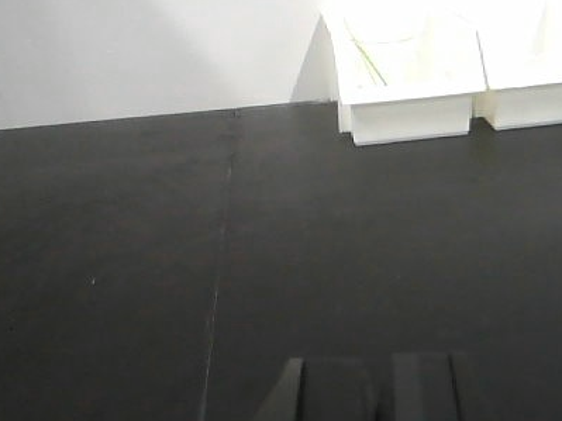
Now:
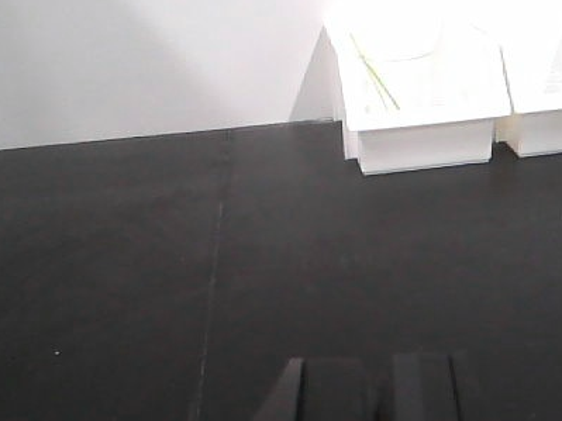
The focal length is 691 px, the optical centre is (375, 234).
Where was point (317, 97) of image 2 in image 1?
[315, 80]
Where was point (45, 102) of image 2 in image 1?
[69, 83]
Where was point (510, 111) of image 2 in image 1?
[485, 88]
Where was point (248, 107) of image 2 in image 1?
[252, 89]
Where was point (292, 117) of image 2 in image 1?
[293, 98]
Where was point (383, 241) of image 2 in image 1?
[372, 198]
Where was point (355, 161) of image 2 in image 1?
[349, 134]
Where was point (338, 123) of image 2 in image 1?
[334, 102]
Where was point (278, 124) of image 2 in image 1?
[280, 104]
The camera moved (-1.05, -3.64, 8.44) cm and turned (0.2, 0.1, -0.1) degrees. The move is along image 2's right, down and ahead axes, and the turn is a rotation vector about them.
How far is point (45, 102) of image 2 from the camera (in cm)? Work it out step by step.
Match in image 1: (69, 83)
Lens distortion: small
Corrected for the turn = (69, 83) rotated by (-0.2, -0.1, 0.1) degrees = (68, 85)
Disparity in x = 68 - 45 = 23 px
Pixels from centre = 68 - 375 = -307 px
Depth = (focal length * move right - pixels from centre * move ahead) / disparity = (691 * (-1.05) - (-307) * 8.44) / 23 = (-725.55 - (-2591.08)) / 23 = 1865.53 / 23 = 81.1 cm
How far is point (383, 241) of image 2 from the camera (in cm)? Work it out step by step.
Match in image 1: (372, 198)
Lens distortion: small
Corrected for the turn = (372, 198) rotated by (-0.2, -0.1, 0.1) degrees = (371, 200)
Disparity in y = 200 - 241 = -41 px
Pixels from centre = 200 - 234 = -34 px
Depth = (focal length * move down - pixels from centre * move ahead) / disparity = (691 * (-3.64) - (-34) * 8.44) / (-41) = (-2515.24 - (-286.96)) / (-41) = -2228.28 / (-41) = 54.3 cm
